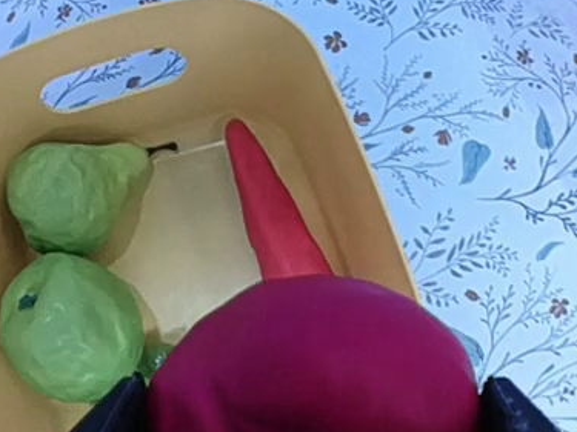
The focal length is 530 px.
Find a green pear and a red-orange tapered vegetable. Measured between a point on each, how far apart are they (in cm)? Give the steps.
Green pear: at (68, 332), depth ≈ 21.8 cm
Red-orange tapered vegetable: at (288, 252), depth ≈ 27.4 cm
Gap in the image plane ≈ 10.6 cm
Depth gap = 27.4 − 21.8 = 5.6 cm
Straight-line distance = √(gap in the image plane² + depth gap²) = √(10.6² + 5.6²) = 12.0 cm
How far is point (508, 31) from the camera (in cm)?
37.5
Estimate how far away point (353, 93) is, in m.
0.351
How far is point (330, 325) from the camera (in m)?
0.082
